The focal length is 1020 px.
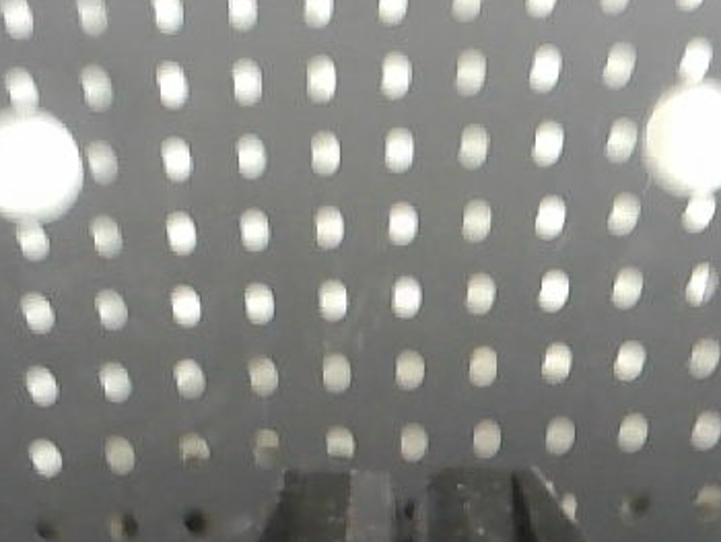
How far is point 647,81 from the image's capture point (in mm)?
213

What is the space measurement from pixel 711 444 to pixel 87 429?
13.3cm

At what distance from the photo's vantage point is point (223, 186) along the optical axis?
0.218 metres

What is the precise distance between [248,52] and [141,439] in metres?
0.085

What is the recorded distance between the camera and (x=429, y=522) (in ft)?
0.339

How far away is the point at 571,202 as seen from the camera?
0.215 m

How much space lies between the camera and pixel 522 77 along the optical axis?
0.213 m

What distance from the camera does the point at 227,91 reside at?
21.7cm

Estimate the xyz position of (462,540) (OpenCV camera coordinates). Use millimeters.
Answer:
(10, 26, 100)

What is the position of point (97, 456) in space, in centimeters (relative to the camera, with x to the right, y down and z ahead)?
(-5.6, 4.0, 22.2)

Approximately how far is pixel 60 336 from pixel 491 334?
91 millimetres

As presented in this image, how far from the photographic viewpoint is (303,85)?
0.707 feet

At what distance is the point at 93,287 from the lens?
220mm

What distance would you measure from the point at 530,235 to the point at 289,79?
61 millimetres

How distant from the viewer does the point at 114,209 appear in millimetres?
219

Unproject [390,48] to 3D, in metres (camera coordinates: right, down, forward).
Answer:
(0.006, -0.047, 0.214)

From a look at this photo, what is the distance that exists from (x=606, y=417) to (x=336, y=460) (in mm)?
58

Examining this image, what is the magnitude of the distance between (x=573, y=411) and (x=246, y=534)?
0.075m
